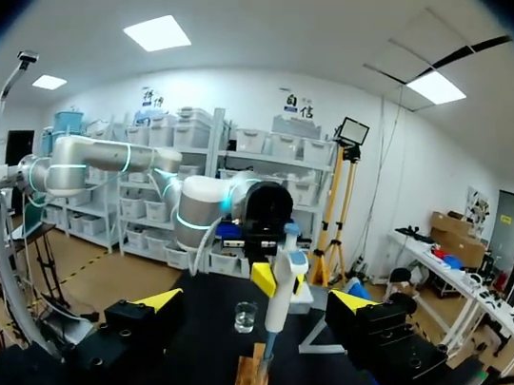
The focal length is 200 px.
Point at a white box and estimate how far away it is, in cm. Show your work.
Pixel: (249, 140)
Edges: (237, 140), (264, 142)
Apparent size = sqrt((264 - 237)^2 + (142 - 140)^2) = 27 px
Real size ≈ 25.1 cm
Distance from the camera = focal length * real size / apparent size = 200 * 25.1 / 27 = 185.9 cm
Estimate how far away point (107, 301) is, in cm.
135.3
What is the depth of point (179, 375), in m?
0.359
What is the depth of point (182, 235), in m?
0.429
